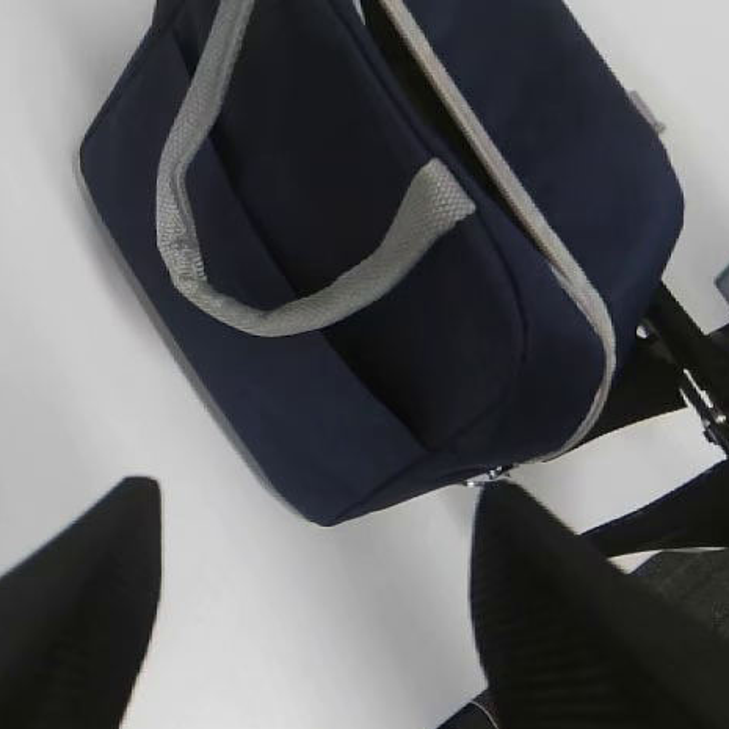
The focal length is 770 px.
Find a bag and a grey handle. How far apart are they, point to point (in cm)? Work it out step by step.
Bag: at (395, 226), depth: about 24.9 cm
Grey handle: at (433, 204), depth: about 23.5 cm
Gap in the image plane: about 1.1 cm
Depth gap = 24.9 - 23.5 = 1.4 cm
Straight-line distance = sqrt(gap in the image plane^2 + depth gap^2) = sqrt(1.1^2 + 1.4^2) = 1.8 cm
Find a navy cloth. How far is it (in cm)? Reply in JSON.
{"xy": [464, 375], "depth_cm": 26.8}
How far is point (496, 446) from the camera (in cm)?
28.7
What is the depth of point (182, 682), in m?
0.36
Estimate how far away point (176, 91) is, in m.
0.33
